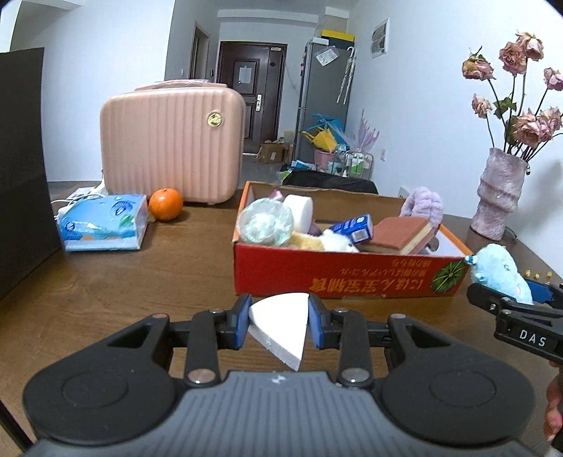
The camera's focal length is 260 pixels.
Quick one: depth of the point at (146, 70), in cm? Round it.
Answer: I'd estimate 200 centimeters.
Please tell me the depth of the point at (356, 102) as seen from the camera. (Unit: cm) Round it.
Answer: I'd estimate 241 centimeters.
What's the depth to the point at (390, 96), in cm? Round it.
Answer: The depth is 164 centimeters.
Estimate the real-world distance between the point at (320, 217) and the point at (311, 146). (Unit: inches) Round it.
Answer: Just about 100 inches.
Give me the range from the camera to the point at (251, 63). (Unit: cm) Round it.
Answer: Looks like 383 centimeters.
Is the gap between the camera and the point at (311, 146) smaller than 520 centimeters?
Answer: yes
